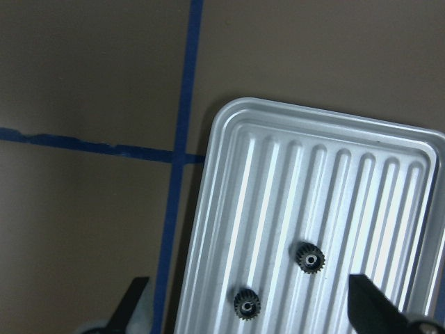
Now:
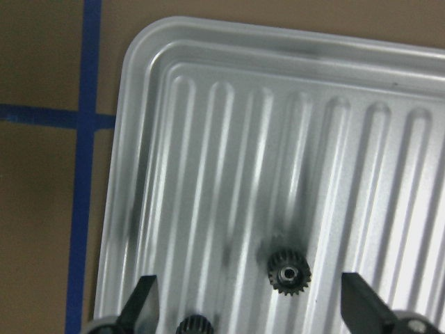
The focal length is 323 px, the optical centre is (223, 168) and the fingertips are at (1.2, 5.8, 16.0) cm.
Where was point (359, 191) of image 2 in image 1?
[354, 207]
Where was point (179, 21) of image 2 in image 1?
[250, 100]
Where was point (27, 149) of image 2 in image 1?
[135, 175]
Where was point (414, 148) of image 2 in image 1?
[388, 182]
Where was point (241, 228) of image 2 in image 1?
[280, 231]
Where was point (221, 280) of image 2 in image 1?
[265, 265]
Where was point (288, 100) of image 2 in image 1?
[313, 149]
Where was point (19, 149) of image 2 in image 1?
[130, 176]
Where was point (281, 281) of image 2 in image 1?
[306, 264]
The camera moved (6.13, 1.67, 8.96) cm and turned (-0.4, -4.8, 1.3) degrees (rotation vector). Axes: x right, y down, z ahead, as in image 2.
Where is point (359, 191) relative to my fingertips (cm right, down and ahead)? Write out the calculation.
Same point in image 1: (354, 207)
Lens distortion: small
With the camera's turn undone = (354, 207) rotated by (0.4, 4.8, -1.3) degrees = (387, 203)
Shift in x = 387 - 359 = 28 px
Pixels from centre = 387 - 223 = 164 px
Depth = (focal length × move right - pixels from centre × move ahead) / shift = (323 × 6.13 - 164 × 8.96) / 28 = (1979.99 - 1469.44) / 28 = 510.55 / 28 = 18.2 cm
Right of the camera = (x - centre x) × depth / focal length = (359 - 223) × 18.2 / 323 = 7.7 cm
Down from the camera = (y - centre y) × depth / focal length = (191 - 168) × 18.2 / 323 = 1.3 cm
From the fingertips = (right, down, depth) - fingertips = (7.7, 1.3, 18.2) - (1.2, 5.8, 16.0) = (6.5, -4.5, 2.2) cm
Between the fingers? no
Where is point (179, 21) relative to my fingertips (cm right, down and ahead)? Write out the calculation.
Same point in image 1: (250, 100)
Lens distortion: small
With the camera's turn undone = (250, 100) rotated by (0.4, 4.8, -1.3) degrees = (276, 96)
Shift in x = 276 - 179 = 97 px
Pixels from centre = 276 - 223 = 53 px
Depth = (focal length × move right - pixels from centre × move ahead) / shift = (323 × 6.13 - 53 × 8.96) / 97 = (1979.99 - 474.88) / 97 = 1505.11 / 97 = 15.5 cm
Right of the camera = (x - centre x) × depth / focal length = (179 - 223) × 15.5 / 323 = -2.1 cm
Down from the camera = (y - centre y) × depth / focal length = (21 - 168) × 15.5 / 323 = -7.1 cm
From the fingertips = (right, down, depth) - fingertips = (-2.1, -7.1, 15.5) - (1.2, 5.8, 16.0) = (-3.3, -12.9, -0.5) cm
Between the fingers? no
